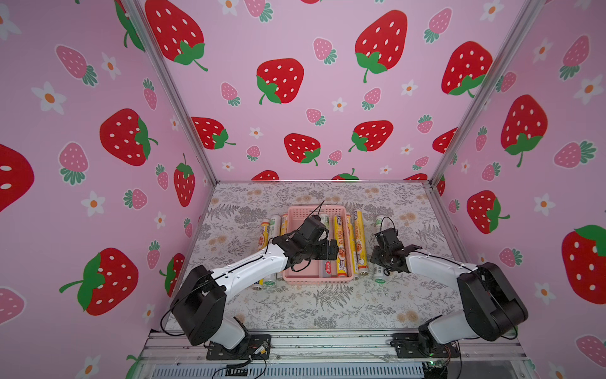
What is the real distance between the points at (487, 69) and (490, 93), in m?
0.09
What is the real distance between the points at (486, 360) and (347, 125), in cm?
97.7
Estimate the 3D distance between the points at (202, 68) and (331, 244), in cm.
78.7
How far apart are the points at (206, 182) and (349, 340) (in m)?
0.99
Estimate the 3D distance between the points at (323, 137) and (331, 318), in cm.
75.9
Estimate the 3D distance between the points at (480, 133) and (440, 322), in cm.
76.5
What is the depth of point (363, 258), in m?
0.92
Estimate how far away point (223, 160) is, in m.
1.16
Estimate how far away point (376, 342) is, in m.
0.78
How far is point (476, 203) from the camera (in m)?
0.96
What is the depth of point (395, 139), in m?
1.08
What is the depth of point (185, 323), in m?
0.44
